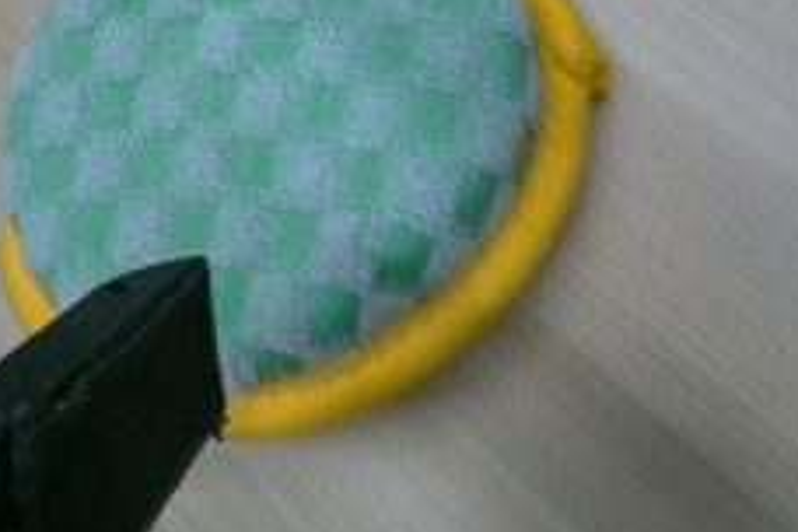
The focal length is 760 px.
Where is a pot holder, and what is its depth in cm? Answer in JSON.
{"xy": [281, 120], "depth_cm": 13.3}
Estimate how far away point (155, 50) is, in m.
0.14
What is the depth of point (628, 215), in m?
0.15
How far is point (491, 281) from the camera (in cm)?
13.6
